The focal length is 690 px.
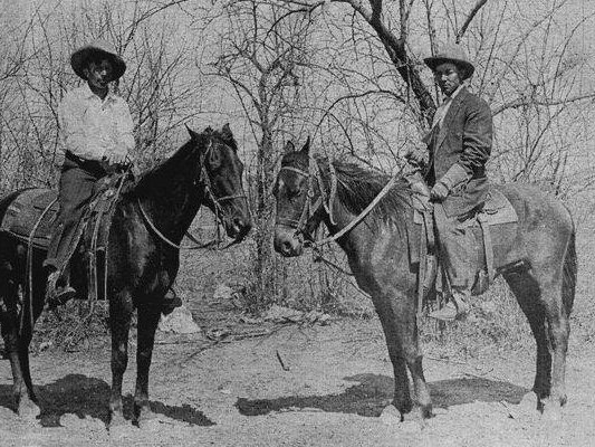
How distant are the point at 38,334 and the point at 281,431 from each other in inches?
175

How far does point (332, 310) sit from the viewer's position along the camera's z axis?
10198 millimetres

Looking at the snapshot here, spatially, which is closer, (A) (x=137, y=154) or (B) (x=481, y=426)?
(B) (x=481, y=426)

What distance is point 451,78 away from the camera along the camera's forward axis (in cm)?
620

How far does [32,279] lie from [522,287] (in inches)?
188

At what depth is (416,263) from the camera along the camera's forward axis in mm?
5890

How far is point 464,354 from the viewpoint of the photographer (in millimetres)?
8206

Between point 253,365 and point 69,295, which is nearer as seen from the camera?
point 69,295

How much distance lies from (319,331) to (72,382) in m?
3.43

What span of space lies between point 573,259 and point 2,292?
560 centimetres

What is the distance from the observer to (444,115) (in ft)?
20.2

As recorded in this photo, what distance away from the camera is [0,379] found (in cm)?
741

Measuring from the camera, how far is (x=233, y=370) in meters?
7.85

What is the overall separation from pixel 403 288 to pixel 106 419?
2.83 metres

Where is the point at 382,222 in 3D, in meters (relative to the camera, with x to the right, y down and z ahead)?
(0.72, 0.00, 5.89)

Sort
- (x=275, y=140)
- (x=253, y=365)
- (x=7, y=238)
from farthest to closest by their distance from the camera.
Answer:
(x=275, y=140)
(x=253, y=365)
(x=7, y=238)

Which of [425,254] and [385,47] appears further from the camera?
[385,47]

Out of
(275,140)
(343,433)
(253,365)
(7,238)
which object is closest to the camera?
(343,433)

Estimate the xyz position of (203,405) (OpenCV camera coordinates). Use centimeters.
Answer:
(-91, 176, 665)

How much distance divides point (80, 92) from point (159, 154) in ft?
12.0

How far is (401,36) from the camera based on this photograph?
9.12m

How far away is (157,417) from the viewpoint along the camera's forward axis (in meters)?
6.07

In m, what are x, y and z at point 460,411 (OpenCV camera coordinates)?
(1.45, 1.67, 6.17)
